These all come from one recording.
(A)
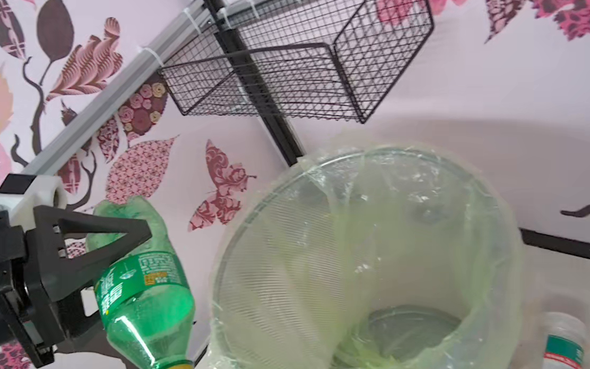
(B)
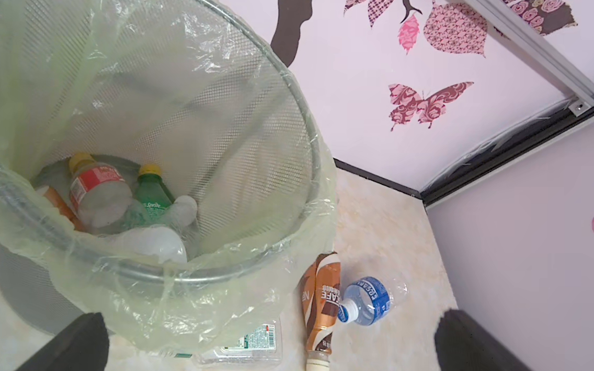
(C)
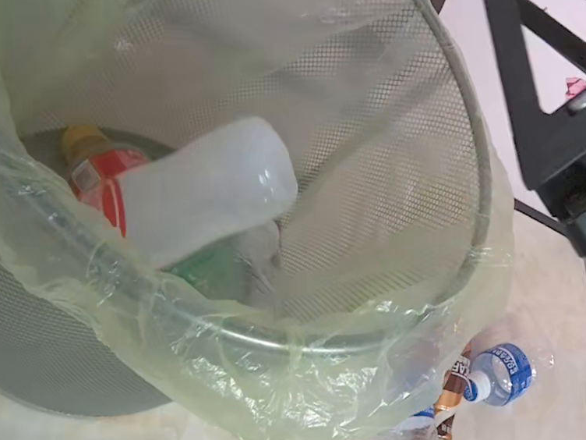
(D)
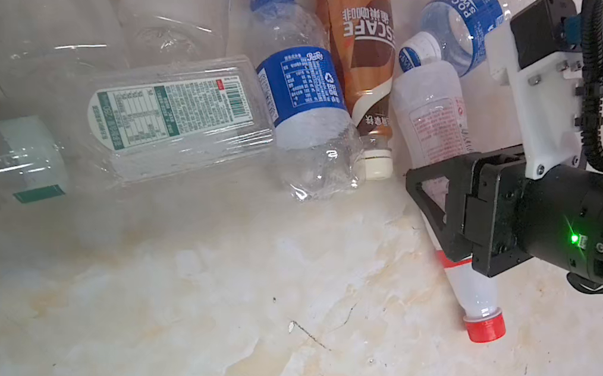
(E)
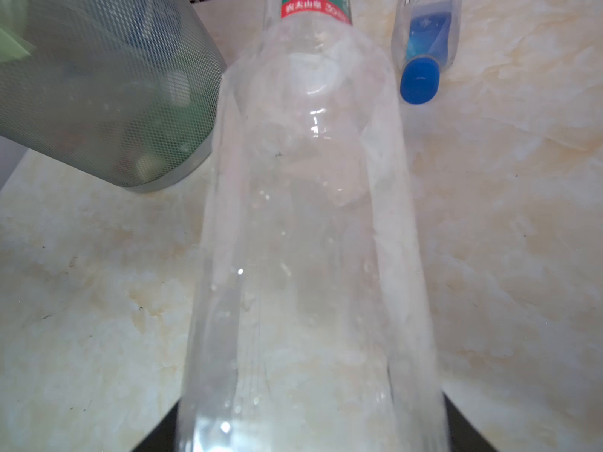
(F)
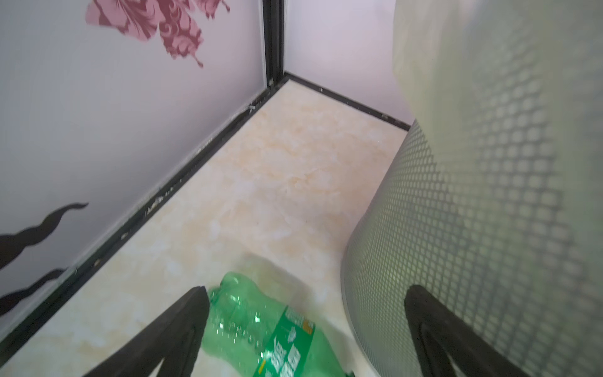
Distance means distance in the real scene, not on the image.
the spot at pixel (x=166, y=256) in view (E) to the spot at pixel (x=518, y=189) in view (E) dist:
13.0 inches
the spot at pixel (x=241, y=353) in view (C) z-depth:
7.0 inches
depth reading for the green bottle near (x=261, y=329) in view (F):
7.0 inches
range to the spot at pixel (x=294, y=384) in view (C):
7.2 inches
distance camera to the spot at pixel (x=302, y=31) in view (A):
23.2 inches
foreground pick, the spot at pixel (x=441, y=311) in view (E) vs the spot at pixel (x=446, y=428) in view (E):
The spot at pixel (x=446, y=428) in view (E)
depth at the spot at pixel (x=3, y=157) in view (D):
9.1 inches
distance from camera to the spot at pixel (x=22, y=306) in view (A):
7.5 inches
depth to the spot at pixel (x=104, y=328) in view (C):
7.2 inches
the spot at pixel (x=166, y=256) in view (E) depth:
11.1 inches
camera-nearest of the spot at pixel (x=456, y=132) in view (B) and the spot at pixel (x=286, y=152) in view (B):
The spot at pixel (x=286, y=152) in view (B)
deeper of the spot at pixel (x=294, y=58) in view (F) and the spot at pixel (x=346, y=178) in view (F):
The spot at pixel (x=294, y=58) in view (F)
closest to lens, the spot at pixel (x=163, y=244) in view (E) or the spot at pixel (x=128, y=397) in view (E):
The spot at pixel (x=128, y=397) in view (E)
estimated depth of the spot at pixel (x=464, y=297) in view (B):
36.4 inches
